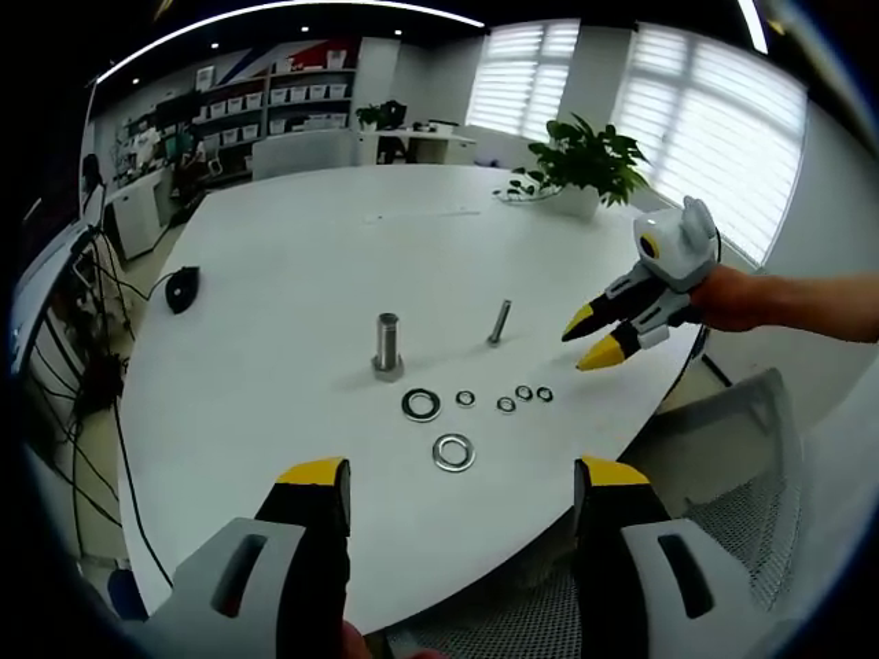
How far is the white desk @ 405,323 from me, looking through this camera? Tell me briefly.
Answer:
About 34.2 cm.
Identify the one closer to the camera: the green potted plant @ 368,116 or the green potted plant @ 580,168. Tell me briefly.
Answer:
It's the green potted plant @ 580,168.
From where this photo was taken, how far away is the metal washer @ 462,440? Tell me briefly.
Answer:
Around 24.5 cm.
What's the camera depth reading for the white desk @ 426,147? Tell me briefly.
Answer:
Roughly 274.7 cm from the viewpoint.
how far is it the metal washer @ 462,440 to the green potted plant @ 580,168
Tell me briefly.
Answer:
Close to 92.5 cm.
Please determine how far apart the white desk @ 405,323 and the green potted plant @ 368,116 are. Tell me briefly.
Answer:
My estimate is 291.9 cm.
